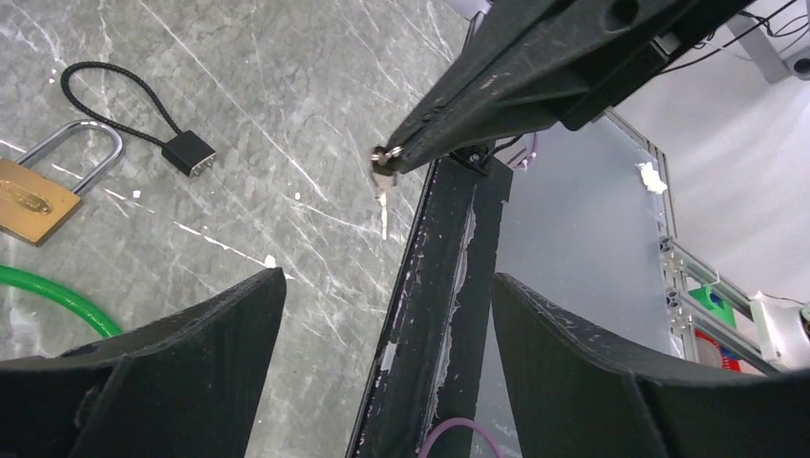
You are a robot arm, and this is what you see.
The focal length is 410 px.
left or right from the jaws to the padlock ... left
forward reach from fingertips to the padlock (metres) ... 0.12
